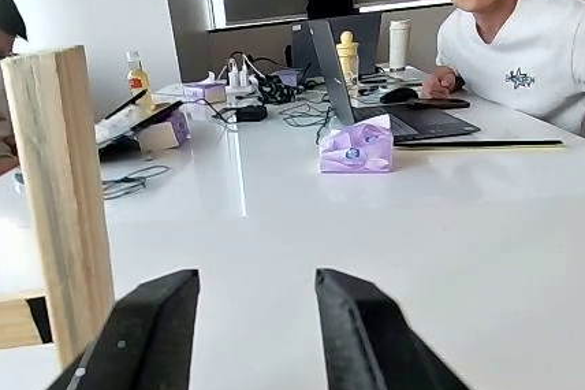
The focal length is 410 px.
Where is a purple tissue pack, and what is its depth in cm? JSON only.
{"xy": [361, 148], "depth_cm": 67.3}
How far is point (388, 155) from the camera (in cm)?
66.6
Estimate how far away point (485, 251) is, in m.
0.443
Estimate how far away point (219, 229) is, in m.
0.550
